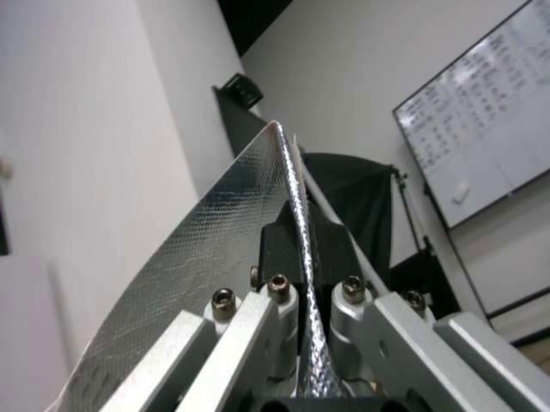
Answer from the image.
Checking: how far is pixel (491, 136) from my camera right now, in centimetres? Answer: 207.4 centimetres
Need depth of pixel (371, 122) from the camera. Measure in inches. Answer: 106.6 inches
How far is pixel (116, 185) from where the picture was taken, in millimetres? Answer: 1217 millimetres
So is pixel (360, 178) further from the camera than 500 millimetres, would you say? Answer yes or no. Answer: yes
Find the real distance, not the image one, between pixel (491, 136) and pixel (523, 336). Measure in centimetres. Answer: 127.6 centimetres
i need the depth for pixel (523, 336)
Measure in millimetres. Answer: 2267 millimetres
